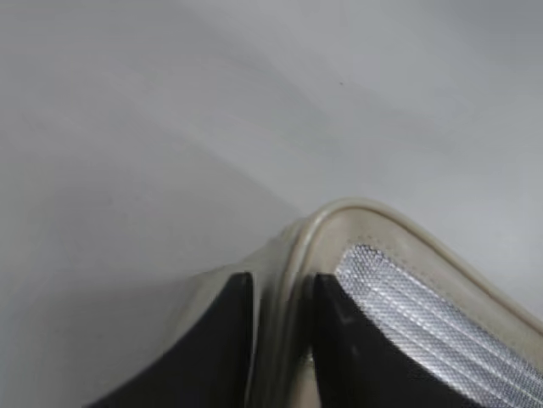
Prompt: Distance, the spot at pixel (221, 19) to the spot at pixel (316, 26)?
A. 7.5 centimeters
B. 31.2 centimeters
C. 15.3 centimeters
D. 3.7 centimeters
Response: A

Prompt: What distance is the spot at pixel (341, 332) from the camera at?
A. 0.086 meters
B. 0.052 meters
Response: A

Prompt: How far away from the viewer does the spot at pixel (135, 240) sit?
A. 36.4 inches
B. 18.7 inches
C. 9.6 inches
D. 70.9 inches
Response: C

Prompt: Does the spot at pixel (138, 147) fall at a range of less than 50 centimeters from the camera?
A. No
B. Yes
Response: B

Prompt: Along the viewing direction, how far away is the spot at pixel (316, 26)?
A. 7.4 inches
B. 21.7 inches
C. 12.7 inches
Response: C

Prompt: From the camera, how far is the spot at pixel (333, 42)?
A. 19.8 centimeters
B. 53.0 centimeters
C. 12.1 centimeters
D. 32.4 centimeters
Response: D

